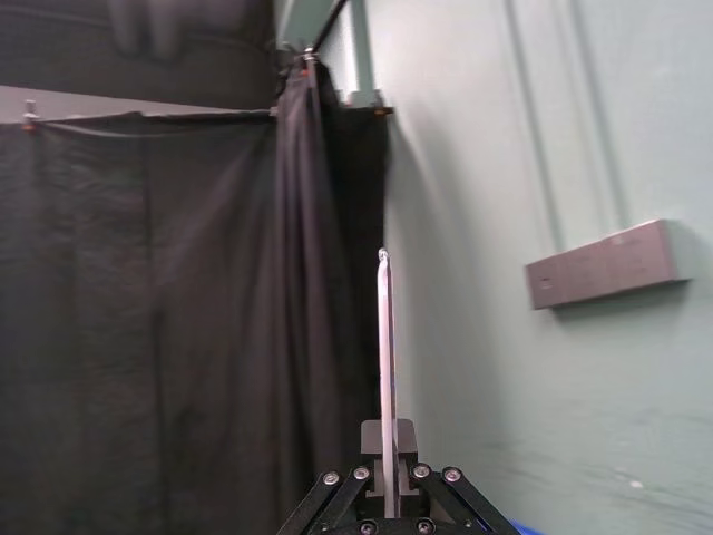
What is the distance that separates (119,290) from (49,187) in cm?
34.1

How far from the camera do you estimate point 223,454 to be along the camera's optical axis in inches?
43.77

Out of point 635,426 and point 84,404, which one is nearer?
point 635,426

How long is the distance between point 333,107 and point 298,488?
966mm

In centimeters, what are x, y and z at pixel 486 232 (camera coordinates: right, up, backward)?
(28.1, 9.5, -98.3)

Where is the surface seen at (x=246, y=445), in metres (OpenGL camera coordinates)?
(-0.293, -0.439, -1.124)

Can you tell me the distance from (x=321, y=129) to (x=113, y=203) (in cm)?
60.5

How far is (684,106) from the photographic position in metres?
0.594

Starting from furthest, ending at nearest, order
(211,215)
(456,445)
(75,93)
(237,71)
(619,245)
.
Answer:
(237,71) → (75,93) → (211,215) → (456,445) → (619,245)

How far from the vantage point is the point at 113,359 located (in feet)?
3.640

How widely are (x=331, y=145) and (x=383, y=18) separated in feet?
1.712

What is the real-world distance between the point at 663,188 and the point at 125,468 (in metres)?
1.258

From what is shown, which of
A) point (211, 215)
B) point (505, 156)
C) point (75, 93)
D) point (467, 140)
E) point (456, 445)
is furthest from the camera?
point (75, 93)

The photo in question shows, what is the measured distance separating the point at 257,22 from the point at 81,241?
2300mm

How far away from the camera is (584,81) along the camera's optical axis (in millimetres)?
737

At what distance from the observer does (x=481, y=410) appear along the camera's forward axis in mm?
1011

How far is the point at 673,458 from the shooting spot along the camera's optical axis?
61.6 cm

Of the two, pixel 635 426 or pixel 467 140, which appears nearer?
pixel 635 426

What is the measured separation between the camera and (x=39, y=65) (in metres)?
2.430

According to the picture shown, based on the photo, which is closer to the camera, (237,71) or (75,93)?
(75,93)

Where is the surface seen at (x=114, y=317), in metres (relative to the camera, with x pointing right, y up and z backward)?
(-0.639, -0.110, -1.129)

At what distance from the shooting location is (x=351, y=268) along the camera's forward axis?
49.26 inches

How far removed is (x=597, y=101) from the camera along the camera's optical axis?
0.714 meters
